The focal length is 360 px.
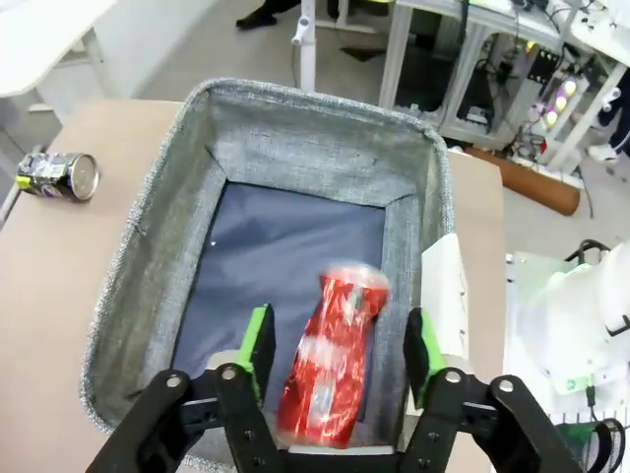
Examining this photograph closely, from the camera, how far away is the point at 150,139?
0.438 meters

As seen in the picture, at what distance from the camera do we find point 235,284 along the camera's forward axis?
0.334m

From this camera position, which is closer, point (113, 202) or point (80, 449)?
point (80, 449)

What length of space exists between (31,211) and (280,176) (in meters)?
0.329

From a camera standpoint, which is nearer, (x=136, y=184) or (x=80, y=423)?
(x=80, y=423)

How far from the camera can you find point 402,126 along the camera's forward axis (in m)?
0.306

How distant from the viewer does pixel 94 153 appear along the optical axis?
1.375 ft

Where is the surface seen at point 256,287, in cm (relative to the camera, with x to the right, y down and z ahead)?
(-4.8, 4.1, 33.4)

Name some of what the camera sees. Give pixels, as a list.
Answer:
- red can (330,360)
- black can (58,176)
- basket (133,267)

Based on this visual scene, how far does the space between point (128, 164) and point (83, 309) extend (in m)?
0.202

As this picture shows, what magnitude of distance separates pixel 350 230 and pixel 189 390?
29.7 centimetres

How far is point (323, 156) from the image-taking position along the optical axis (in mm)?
353

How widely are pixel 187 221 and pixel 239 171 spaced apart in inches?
3.25

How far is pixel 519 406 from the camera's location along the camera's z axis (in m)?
0.081

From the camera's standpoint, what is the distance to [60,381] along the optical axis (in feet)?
0.849

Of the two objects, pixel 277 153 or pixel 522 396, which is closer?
pixel 522 396

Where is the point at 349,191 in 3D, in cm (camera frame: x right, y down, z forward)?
(4.6, -5.7, 38.0)

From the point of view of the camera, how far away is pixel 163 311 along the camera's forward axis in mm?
300
